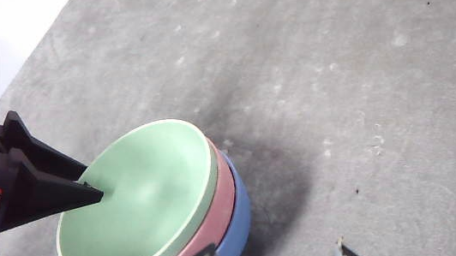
### left/right distance from the fingertips to the green bowl located at <155, 175>
Something like 0.118 meters to the left.

### you're the gripper. is the blue bowl located at <230, 248> less than 0.08 meters from your fingertips?
no

### The green bowl located at <155, 175> — how far ahead of the fingertips along the approach axis?
It's 0.242 meters.

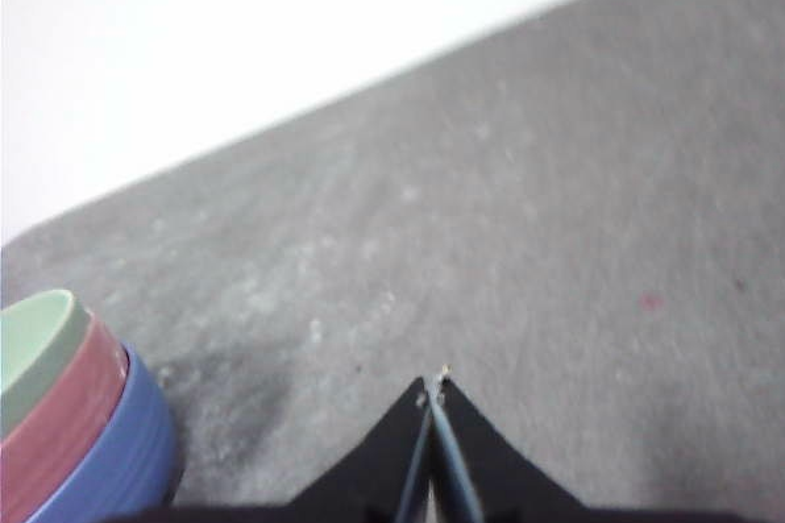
### left/right distance from the fingertips to the red bowl located at <50, 440>
Something like 0.153 meters to the left.

### you're the gripper. is the blue bowl located at <124, 473> less than 0.4 meters from your fingertips?
yes

### The red bowl located at <50, 440> — how far ahead of the fingertips along the approach axis?
It's 0.084 meters.

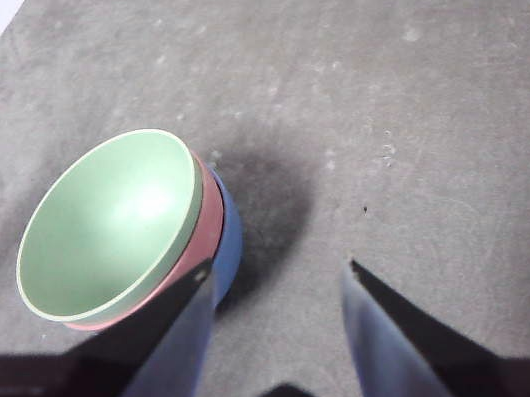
### left/right distance from the fingertips to the blue bowl located at <227, 256>
Something like 0.036 meters to the left.

### you're the gripper. is the green bowl located at <112, 226> less than 0.7 meters from your fingertips?
yes

### The blue bowl located at <227, 256> — how far ahead of the fingertips along the approach axis?
It's 0.164 meters.

